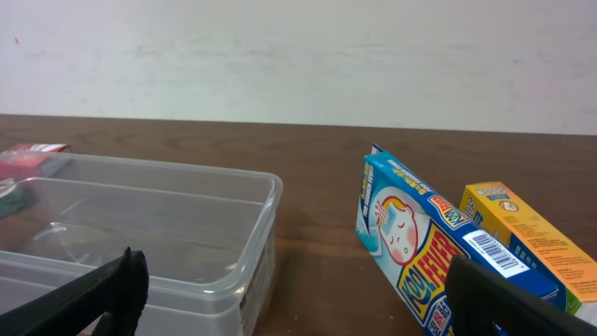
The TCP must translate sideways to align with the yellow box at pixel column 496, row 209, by 19.3cm right.
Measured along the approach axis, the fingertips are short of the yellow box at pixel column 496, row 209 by 17.7cm.
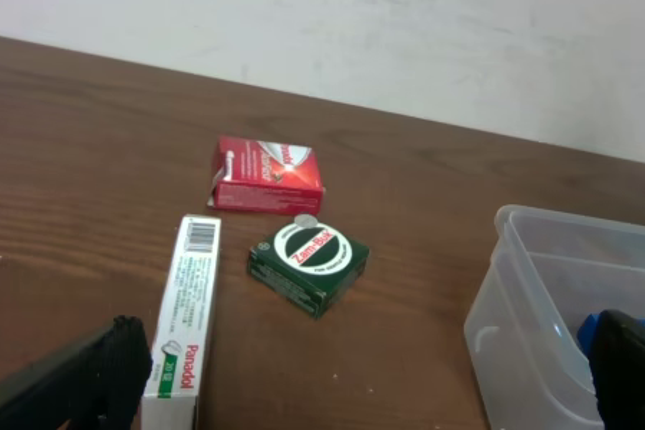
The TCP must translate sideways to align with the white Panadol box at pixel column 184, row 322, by 8.4cm left.
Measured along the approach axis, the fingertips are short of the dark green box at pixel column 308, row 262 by 18.9cm.
